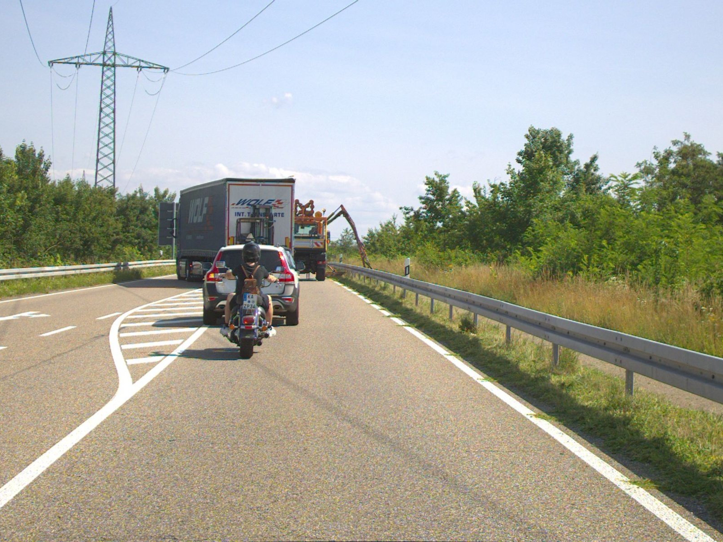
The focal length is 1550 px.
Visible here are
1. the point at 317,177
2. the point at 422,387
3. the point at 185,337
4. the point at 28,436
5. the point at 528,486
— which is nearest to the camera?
the point at 528,486

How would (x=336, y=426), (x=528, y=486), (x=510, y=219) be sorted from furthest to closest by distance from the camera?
(x=510, y=219) → (x=336, y=426) → (x=528, y=486)

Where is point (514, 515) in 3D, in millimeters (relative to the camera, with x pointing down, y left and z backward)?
(1384, -871, -8842)

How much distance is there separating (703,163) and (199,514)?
53052 mm

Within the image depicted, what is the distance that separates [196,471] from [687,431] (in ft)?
13.7

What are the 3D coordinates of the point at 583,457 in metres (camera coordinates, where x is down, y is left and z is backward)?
(1.34, -1.61, -11.23)

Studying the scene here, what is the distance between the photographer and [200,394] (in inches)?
617

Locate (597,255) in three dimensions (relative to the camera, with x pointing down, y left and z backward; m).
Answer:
(-0.42, -6.51, -42.74)

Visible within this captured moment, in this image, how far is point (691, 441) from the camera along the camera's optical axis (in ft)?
37.5

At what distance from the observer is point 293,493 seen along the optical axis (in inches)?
375

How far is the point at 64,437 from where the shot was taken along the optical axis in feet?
39.5

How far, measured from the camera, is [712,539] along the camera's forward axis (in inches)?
319

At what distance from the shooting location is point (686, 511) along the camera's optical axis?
29.3 feet

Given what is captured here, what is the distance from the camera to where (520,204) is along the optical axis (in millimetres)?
73071

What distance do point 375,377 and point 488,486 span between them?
26.7 ft

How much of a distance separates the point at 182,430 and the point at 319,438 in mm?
1255

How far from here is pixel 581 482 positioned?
10.0 metres

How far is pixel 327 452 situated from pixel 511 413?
3.33m

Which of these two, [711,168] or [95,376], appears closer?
[95,376]

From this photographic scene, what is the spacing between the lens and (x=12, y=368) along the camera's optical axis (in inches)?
735

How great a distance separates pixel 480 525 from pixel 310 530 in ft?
3.13

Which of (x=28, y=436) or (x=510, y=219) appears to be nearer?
(x=28, y=436)

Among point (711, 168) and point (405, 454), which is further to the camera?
point (711, 168)
